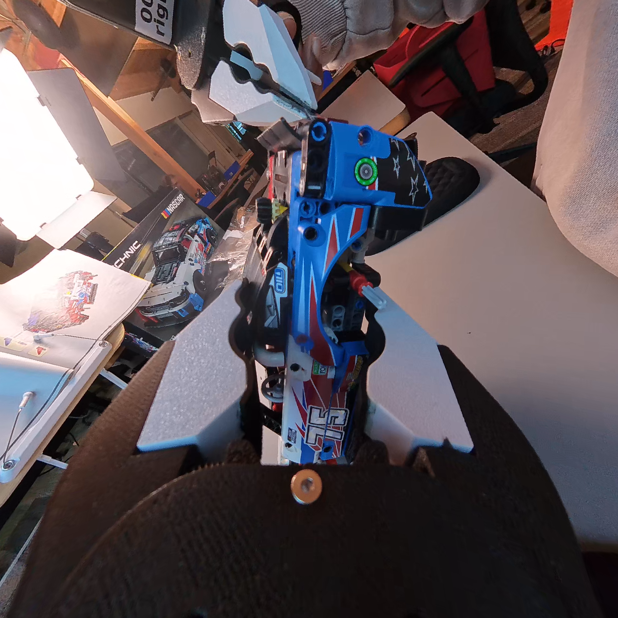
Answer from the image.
Give me the range from the camera to the surface at 598,483. Use a full sentence.
The camera is separated from the surface at 598,483 by 13.3 cm.
How far off is the surface at 67,427 from whoever took this picture? Use a full sentence.
From the lens, the surface at 67,427 is about 133.4 cm away.
How far is the surface at 147,502 away from the surface at 67,427? Use a full sentence.
In the real scene, the surface at 147,502 and the surface at 67,427 are separated by 185.9 cm, point to point.
As seen in the photo, which lies farther from the camera: the surface at 101,200 or the surface at 122,54? Use a full sentence.
Measured from the camera, the farther of the surface at 101,200 and the surface at 122,54 is the surface at 122,54.
Identify whichever of the surface at 6,539 and the surface at 189,315 lies farther from the camera. Use a full sentence.
Between the surface at 6,539 and the surface at 189,315, the more distant from the lens is the surface at 6,539.
how far is it the surface at 189,315 to the surface at 101,200
Use a full sentence.
Taking depth into account, the surface at 189,315 and the surface at 101,200 are 33.5 cm apart.
Report the depth value at the surface at 147,502. Use a full sentence.
From the viewpoint of this photo, the surface at 147,502 is 4.9 cm away.
Estimate the distance that separates the surface at 598,483 and the surface at 122,54. Use a full sentence.
The direct distance between the surface at 598,483 and the surface at 122,54 works out to 495.2 cm.
